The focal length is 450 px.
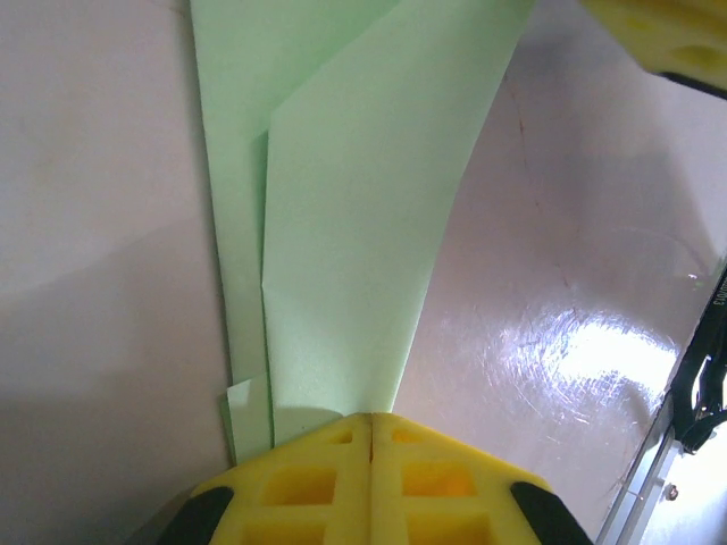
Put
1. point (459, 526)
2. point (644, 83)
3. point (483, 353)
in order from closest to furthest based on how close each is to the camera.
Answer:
point (459, 526) → point (483, 353) → point (644, 83)

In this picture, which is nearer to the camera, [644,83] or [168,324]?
[168,324]

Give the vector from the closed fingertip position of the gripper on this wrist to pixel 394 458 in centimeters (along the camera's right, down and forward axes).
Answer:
(0.3, -0.5, -2.2)

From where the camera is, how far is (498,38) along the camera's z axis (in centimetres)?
10.7

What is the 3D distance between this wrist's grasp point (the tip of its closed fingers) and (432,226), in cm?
4.8

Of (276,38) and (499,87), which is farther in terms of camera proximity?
(499,87)

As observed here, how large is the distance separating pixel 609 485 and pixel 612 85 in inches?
7.07

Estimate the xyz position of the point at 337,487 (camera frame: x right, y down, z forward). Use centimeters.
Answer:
(-0.4, 3.1, 6.4)

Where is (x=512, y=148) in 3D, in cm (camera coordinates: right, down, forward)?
(4.0, -3.3, 11.8)

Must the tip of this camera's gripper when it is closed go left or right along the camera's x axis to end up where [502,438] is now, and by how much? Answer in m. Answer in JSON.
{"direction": "right", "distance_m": 0.041}

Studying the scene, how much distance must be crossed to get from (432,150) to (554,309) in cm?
8.0

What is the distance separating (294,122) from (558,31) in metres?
0.10

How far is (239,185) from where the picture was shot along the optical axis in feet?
0.23

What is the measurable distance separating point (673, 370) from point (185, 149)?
29.5 centimetres

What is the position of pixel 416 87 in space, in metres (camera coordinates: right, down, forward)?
(0.011, -0.038, 0.091)

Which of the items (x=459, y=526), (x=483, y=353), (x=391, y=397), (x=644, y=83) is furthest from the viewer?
(x=644, y=83)

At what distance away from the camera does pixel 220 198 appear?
0.07 m

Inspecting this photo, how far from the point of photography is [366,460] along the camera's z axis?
0.233 ft

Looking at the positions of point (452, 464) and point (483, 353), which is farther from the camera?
point (483, 353)

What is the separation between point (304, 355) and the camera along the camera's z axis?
81mm

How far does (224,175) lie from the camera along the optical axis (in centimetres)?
6.7

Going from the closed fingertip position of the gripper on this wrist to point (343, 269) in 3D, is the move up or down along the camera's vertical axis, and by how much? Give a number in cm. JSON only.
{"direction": "up", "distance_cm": 3.5}

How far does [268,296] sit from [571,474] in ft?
0.54

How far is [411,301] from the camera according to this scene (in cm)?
10.0

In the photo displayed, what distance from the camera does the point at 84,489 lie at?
6.1 cm

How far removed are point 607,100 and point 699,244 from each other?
0.536 feet

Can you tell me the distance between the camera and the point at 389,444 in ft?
0.25
